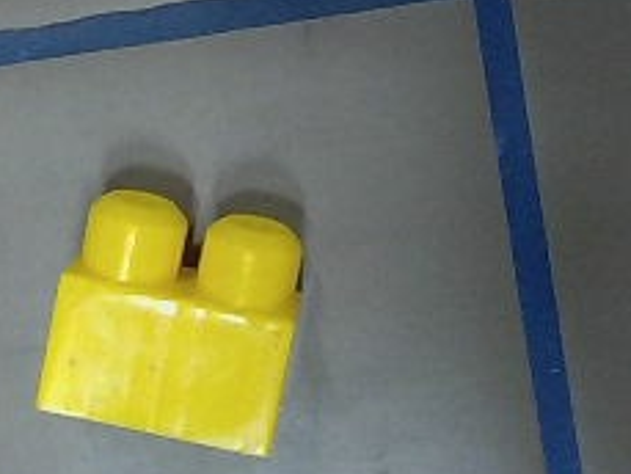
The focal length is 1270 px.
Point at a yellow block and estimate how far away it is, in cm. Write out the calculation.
Location: (172, 348)
Endpoints: (56, 292), (293, 343)
Size in the image = √((293 - 56)² + (343 - 292)²) = 242 px
Physical size ≈ 6.3 cm
Distance = focal length · physical size / size in the image = 1270 · 6.3 / 242 = 33.1 cm
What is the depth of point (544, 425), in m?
0.354
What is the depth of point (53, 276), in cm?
35.3
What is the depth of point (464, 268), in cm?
35.0
